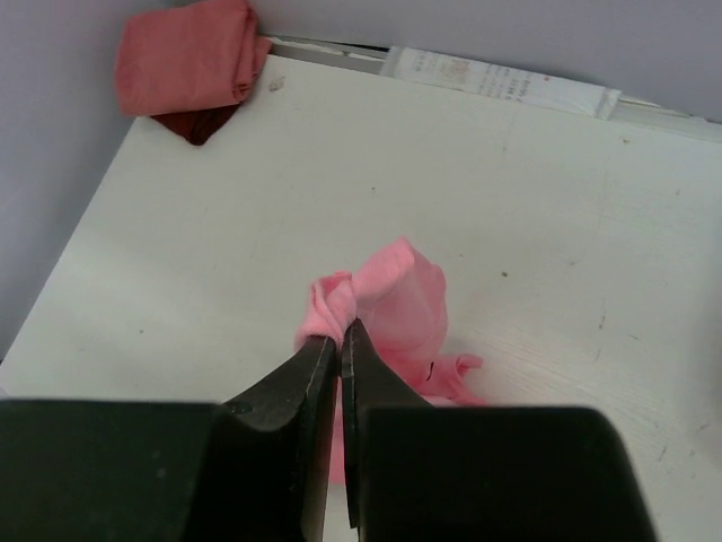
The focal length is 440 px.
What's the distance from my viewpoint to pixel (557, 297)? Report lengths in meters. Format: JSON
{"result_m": 0.485}
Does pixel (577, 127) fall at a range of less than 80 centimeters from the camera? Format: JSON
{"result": true}
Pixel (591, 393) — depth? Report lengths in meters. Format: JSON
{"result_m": 0.450}
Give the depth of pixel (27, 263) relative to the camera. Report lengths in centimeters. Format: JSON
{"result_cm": 78.3}
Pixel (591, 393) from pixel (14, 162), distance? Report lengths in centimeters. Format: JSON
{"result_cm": 89.4}
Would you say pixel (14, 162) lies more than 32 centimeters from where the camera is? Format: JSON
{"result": true}
